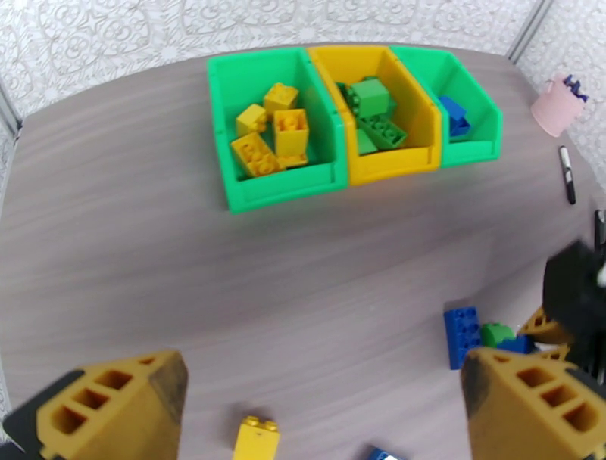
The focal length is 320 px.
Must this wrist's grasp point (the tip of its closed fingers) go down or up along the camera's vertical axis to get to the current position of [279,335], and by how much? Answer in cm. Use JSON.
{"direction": "down", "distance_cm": 5.6}

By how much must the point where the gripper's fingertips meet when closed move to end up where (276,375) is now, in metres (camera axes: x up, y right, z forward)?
(-0.089, -0.039, 0.164)

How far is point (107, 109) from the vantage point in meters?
0.360

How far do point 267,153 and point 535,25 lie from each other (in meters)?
0.788

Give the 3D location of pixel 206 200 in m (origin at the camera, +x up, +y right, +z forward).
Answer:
(0.021, -0.117, 0.321)

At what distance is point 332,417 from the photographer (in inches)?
9.58

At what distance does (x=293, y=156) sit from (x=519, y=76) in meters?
0.665

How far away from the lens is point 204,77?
0.408 metres

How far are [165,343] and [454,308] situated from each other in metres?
0.295

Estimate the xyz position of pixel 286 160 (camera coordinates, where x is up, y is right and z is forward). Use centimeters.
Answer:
(6.5, -3.3, 34.1)

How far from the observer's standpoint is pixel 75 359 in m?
0.216

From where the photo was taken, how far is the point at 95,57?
1.164 feet

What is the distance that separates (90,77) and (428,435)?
689 mm

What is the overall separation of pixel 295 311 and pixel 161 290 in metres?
0.130

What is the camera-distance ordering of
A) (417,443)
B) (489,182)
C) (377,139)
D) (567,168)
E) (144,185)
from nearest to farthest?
(417,443), (144,185), (377,139), (489,182), (567,168)

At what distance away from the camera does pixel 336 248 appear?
320mm

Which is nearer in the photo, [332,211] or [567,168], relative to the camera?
[332,211]

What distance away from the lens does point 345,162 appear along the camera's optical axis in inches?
12.09

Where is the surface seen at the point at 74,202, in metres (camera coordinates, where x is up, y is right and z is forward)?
(0.021, -0.292, 0.291)

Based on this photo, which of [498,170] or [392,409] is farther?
[498,170]

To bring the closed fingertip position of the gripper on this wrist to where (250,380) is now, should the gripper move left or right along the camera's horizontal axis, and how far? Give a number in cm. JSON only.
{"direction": "left", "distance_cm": 6.1}

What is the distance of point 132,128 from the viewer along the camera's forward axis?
1.149 ft

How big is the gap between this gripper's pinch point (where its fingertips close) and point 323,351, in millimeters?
195

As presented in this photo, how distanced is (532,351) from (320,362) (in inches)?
7.63

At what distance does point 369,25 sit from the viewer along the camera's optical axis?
50.9 cm

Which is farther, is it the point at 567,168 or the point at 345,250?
the point at 567,168

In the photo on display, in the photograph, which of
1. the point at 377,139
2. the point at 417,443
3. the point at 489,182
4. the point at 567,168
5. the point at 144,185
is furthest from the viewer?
the point at 567,168
